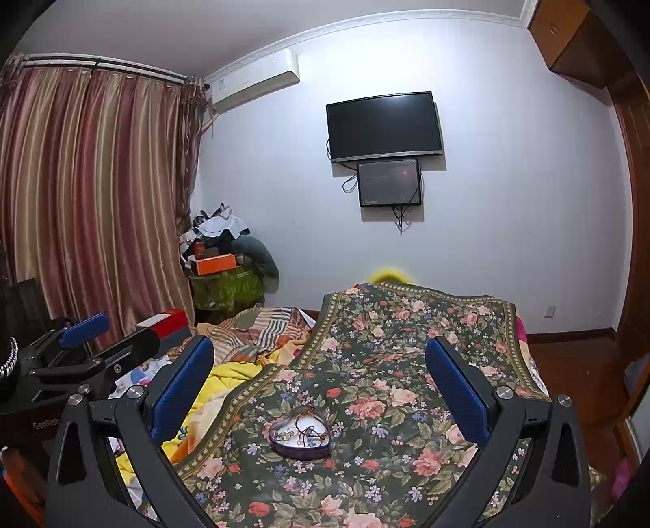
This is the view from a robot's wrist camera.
Question: With the floral spread at [406, 366] as zero, what's the depth of point [148, 250]?
Answer: Around 1.04m, I think.

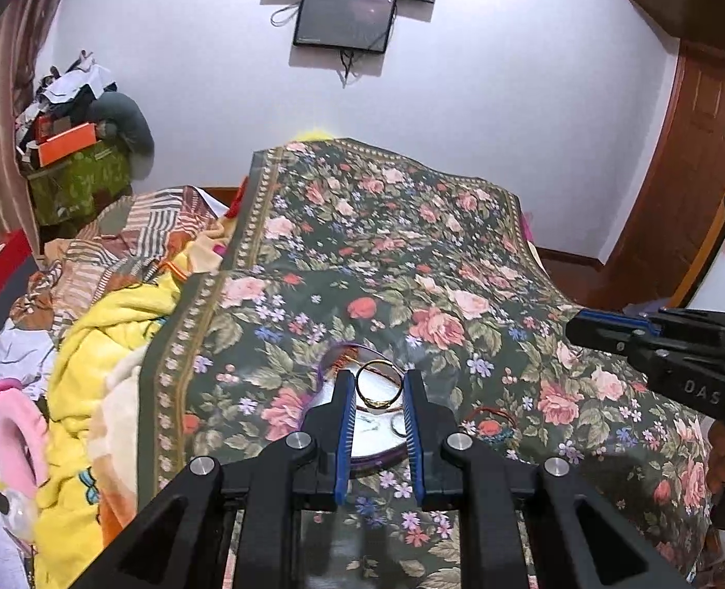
Question: With point [186, 191] as zero, what's the depth of point [333, 86]?
Answer: Around 0.36m, I think.

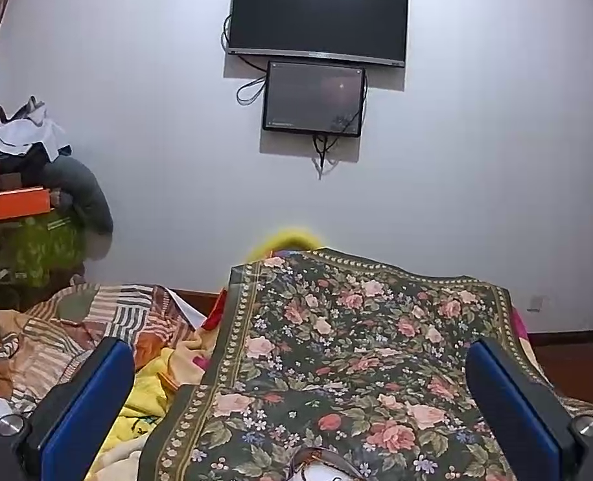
Question: With point [262, 275] as zero, what's the depth of the TV at [319, 9]?
Answer: Around 0.53m, I think.

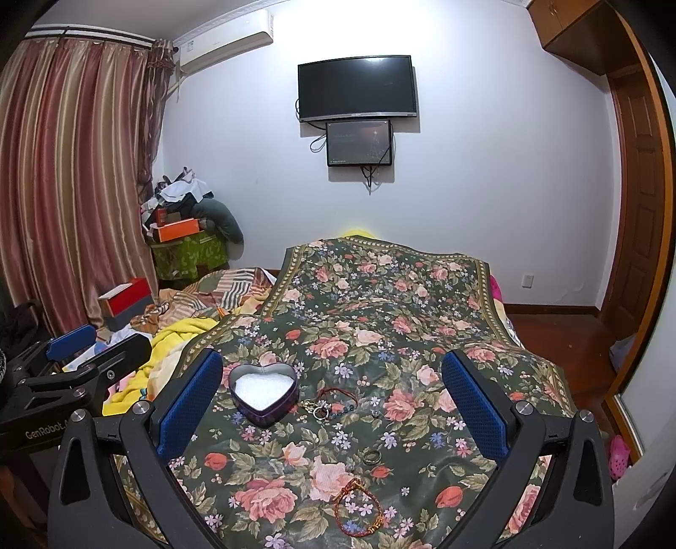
Question: With point [273, 377] as zero, what's the depth of point [469, 144]?
Answer: Around 0.93m, I think.

